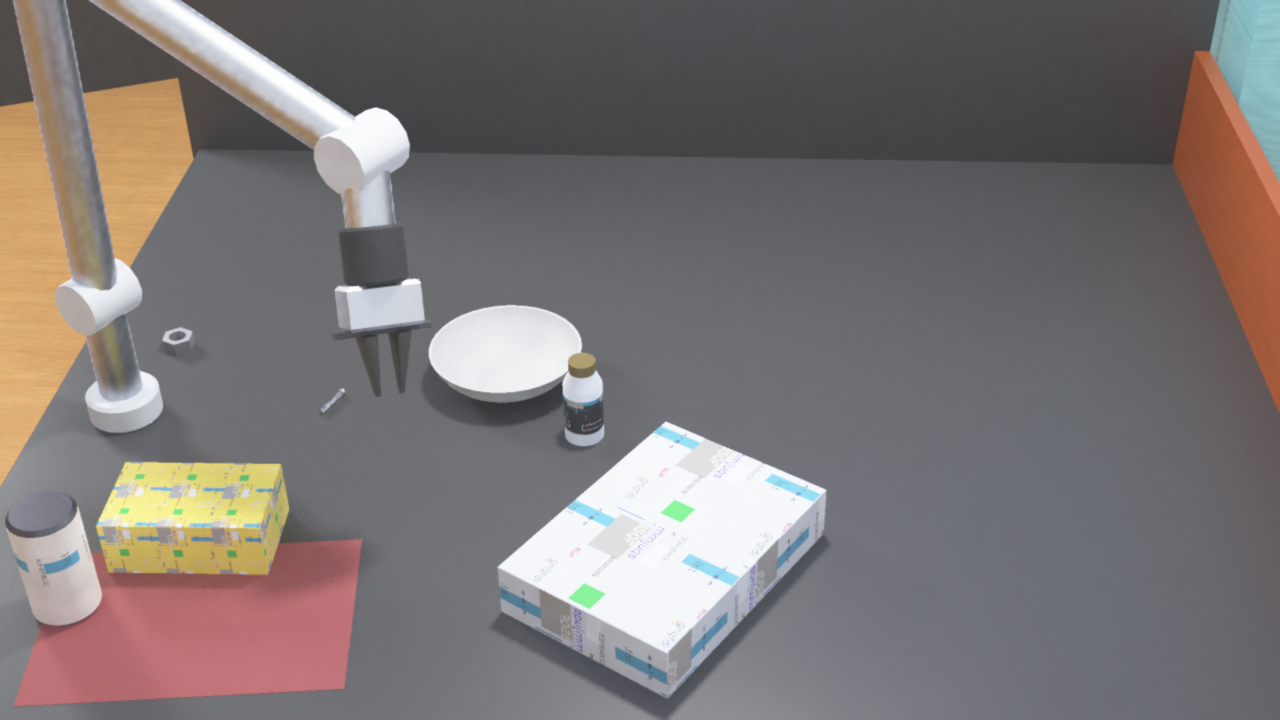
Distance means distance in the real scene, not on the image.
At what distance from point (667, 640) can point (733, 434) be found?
15.41 inches

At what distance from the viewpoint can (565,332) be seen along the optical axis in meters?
1.936

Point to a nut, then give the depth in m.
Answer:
(178, 341), 1.963 m

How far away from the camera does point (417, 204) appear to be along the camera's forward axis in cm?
225.8

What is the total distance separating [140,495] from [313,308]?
45.1 cm

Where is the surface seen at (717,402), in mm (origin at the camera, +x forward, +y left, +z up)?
(1876, -89, -49)

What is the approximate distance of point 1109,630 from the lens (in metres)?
1.570

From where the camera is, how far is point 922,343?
77.44 inches

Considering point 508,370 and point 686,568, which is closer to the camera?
point 686,568

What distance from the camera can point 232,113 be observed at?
93.00 inches

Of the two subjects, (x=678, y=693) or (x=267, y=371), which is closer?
(x=678, y=693)

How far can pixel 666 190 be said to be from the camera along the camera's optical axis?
228.0 centimetres

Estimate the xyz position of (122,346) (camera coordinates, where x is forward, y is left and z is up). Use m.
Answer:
(1.803, 0.569, 0.015)

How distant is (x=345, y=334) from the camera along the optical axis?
1553 mm

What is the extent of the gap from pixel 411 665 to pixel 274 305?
0.668 metres

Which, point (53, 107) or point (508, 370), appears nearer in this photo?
point (53, 107)

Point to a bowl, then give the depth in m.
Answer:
(504, 352), 1.956 m

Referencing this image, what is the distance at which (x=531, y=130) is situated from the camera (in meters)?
2.349

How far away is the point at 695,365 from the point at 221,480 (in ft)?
1.871
